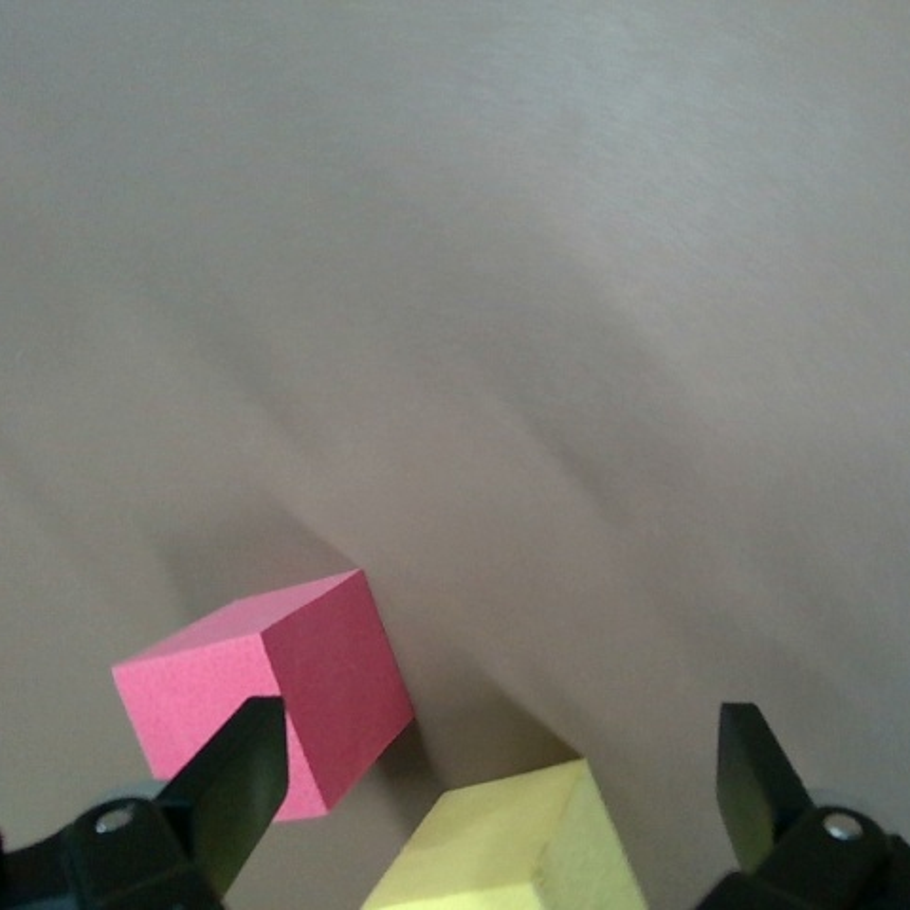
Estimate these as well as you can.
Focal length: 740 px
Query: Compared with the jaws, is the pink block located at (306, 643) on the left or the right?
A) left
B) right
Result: A
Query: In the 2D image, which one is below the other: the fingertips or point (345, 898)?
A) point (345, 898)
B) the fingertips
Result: A
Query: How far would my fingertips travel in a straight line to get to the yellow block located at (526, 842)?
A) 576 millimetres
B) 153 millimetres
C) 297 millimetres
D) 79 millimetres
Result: D
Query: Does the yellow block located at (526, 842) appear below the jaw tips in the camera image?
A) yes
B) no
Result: A
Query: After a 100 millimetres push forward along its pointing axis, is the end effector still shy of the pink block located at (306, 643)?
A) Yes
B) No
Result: B
